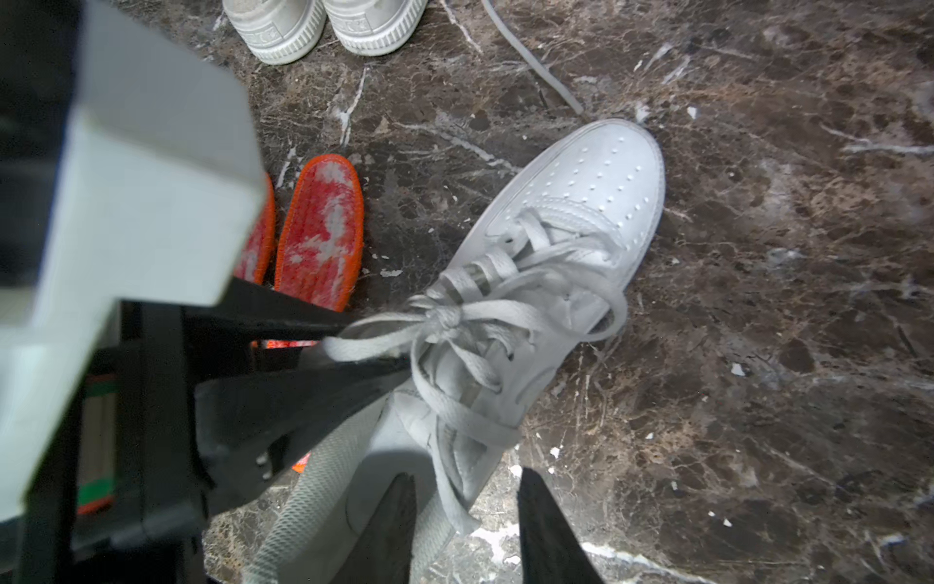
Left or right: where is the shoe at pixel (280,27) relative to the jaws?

left

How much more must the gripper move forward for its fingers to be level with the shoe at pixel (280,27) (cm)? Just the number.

29.0

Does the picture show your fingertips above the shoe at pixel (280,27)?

no

